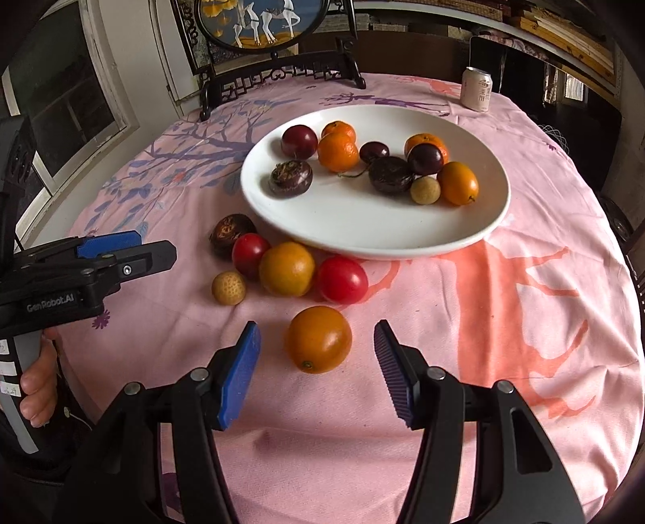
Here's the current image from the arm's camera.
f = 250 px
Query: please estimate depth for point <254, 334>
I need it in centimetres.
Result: I'd estimate 11.0 centimetres.
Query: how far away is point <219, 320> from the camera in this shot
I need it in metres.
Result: About 0.162 metres from the camera.
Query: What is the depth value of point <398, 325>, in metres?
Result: Depth: 0.146 metres.
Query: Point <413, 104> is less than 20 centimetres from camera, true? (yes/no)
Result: No.
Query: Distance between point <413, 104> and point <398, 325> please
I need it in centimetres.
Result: Somewhere around 40.4 centimetres.
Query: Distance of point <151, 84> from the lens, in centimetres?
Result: Somewhere near 87.1 centimetres.
